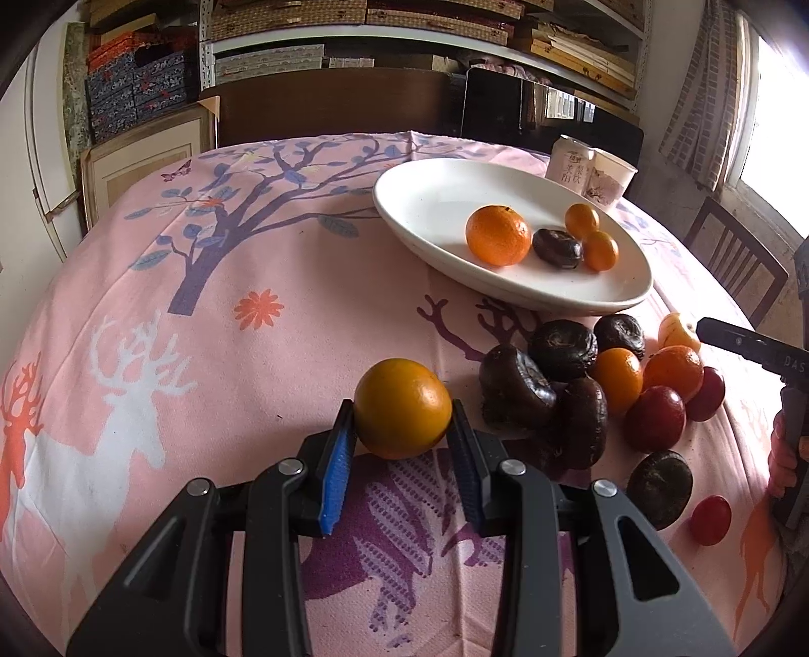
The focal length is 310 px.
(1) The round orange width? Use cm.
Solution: Approximately 3.3 centimeters
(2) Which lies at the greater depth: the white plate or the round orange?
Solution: The white plate
